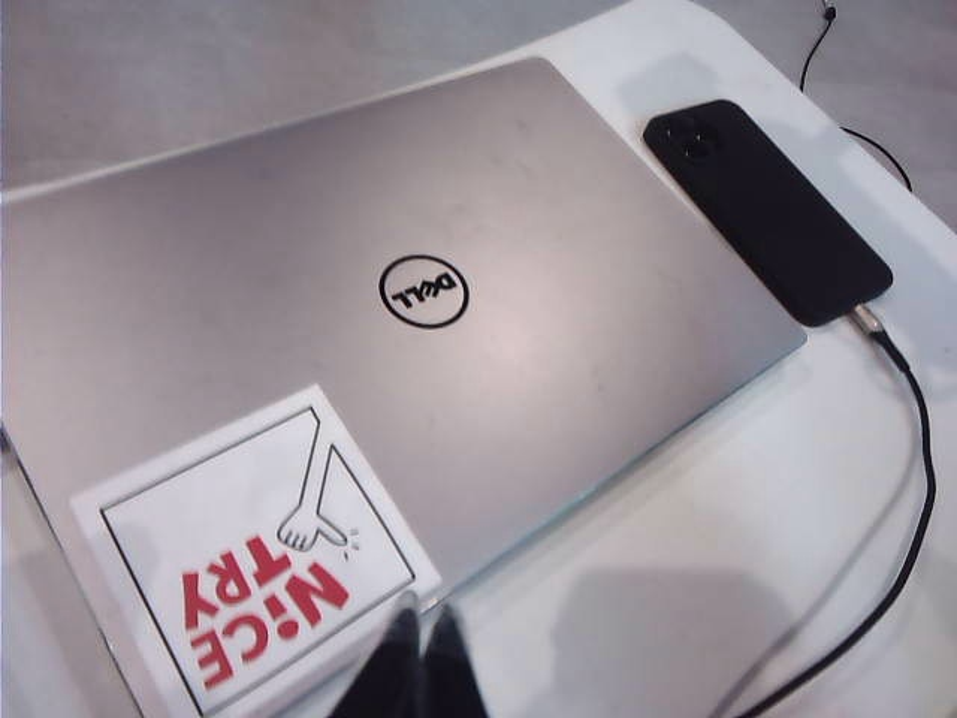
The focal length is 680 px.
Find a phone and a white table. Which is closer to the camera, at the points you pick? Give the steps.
Phone: at (763, 210), depth ≈ 40.0 cm
White table: at (718, 569), depth ≈ 28.7 cm
Comparison: 28.7 < 40.0
Answer: white table
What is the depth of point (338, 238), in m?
0.307
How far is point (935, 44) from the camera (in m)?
2.070
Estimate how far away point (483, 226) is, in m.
0.332
